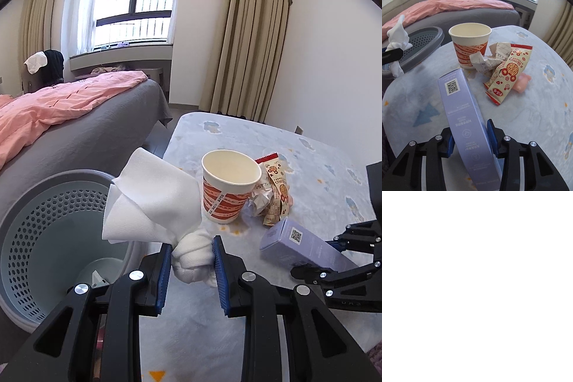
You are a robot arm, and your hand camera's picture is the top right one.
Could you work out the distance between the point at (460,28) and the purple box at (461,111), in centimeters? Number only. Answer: 15.5
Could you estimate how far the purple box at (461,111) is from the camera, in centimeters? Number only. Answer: 8.8
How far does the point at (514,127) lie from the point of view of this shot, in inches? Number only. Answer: 5.6
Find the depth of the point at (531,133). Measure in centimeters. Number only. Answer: 13.9
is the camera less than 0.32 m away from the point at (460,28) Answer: Yes.
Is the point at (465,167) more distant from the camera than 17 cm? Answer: No.
